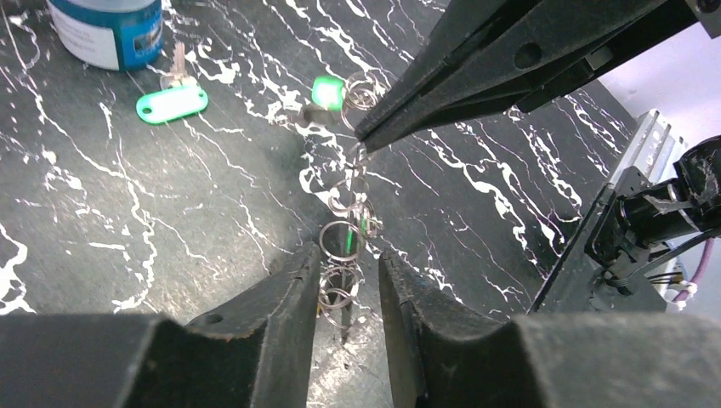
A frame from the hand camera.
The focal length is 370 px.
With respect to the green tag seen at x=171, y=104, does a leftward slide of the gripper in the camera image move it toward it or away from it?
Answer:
Toward it
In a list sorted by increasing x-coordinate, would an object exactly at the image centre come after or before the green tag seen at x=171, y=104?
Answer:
After
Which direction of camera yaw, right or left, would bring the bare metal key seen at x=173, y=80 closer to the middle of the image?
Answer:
Left
